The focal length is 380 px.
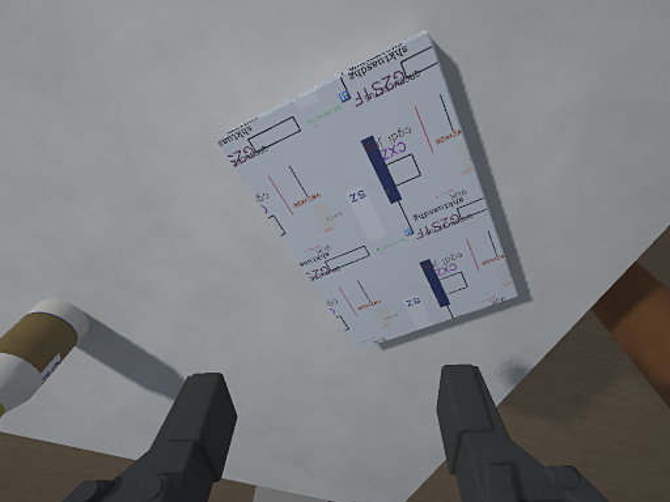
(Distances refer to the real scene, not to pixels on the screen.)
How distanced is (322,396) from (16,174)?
0.304m

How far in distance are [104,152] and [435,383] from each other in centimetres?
33.2

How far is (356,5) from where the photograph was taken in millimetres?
196

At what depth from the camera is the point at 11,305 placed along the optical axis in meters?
0.330

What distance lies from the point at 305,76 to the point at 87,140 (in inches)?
5.84

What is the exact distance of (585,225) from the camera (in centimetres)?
26.3

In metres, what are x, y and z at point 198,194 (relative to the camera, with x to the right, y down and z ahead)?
(-0.094, -0.040, 0.265)

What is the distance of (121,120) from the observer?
9.41 inches

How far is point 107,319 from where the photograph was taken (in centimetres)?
33.4

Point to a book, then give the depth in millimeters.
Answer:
(377, 195), 236 millimeters

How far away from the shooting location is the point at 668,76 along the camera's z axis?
0.206 meters

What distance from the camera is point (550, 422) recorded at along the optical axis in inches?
71.90

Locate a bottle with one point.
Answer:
(13, 368)

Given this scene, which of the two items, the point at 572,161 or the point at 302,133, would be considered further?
the point at 572,161

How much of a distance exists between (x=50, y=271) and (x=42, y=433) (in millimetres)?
231

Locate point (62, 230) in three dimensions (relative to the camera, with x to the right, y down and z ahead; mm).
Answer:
(-199, -16, 287)

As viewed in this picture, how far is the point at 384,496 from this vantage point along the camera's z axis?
48.0 centimetres
